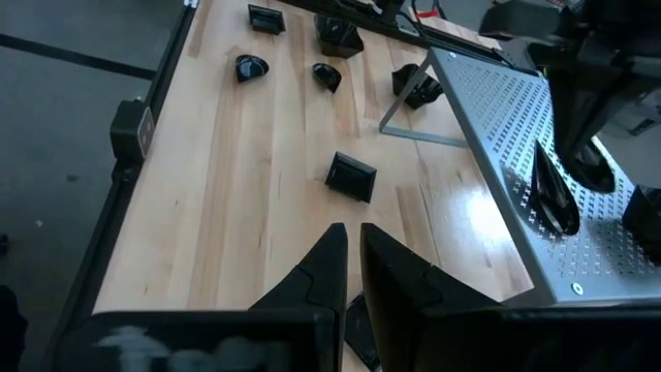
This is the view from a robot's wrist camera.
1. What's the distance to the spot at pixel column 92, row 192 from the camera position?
1.185 metres.
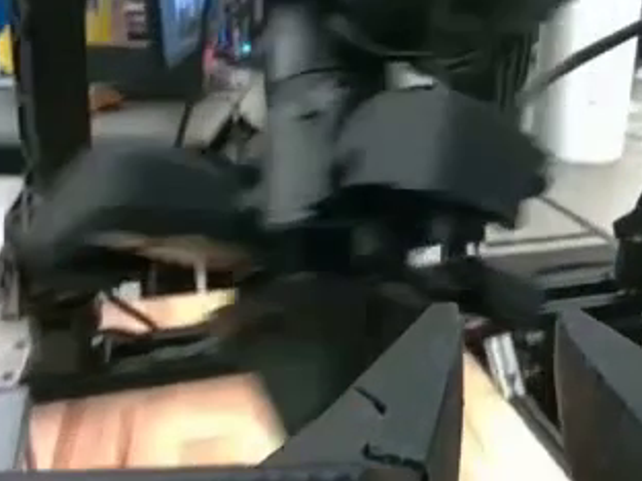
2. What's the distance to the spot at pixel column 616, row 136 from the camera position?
3.923 metres.
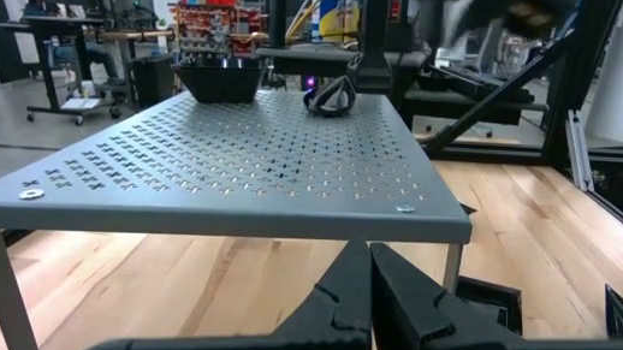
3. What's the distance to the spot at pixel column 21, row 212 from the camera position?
0.172 metres.
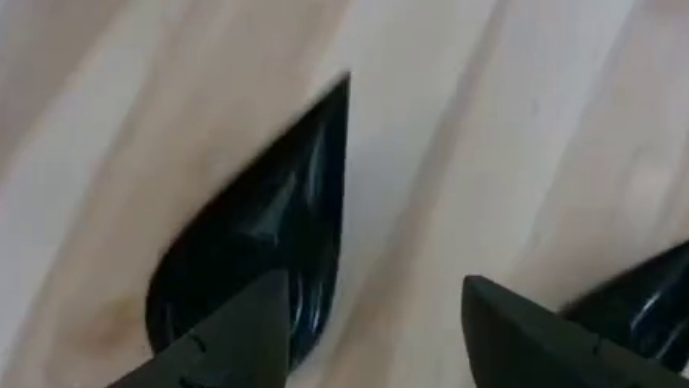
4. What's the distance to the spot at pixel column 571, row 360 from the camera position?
0.068 metres.
